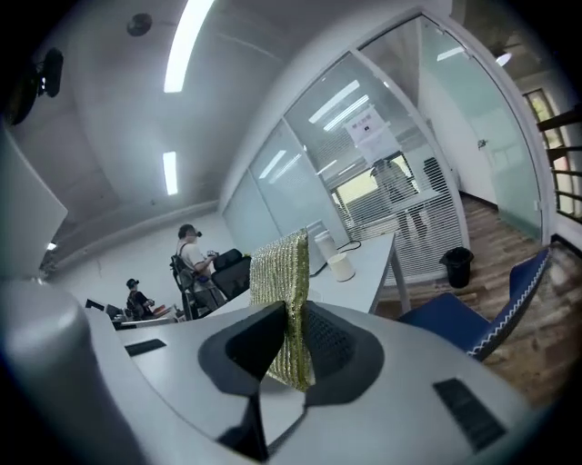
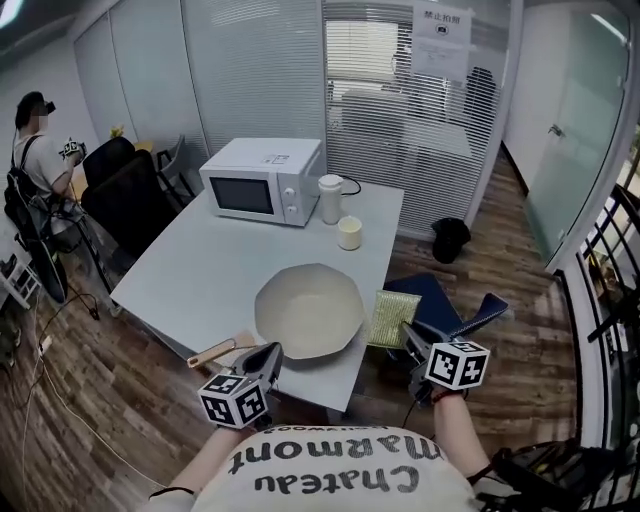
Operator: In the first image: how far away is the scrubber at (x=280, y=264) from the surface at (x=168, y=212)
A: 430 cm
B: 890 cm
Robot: A
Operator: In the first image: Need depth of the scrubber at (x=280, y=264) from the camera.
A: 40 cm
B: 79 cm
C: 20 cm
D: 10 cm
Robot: D
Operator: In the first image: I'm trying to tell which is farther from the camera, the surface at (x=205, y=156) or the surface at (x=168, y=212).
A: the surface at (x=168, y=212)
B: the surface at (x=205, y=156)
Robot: A
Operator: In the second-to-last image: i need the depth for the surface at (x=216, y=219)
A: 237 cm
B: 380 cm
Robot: B
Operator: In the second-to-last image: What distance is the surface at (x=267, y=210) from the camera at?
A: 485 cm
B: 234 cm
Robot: B
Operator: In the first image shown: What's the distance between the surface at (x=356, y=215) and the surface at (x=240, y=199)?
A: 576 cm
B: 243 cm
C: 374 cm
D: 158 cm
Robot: B
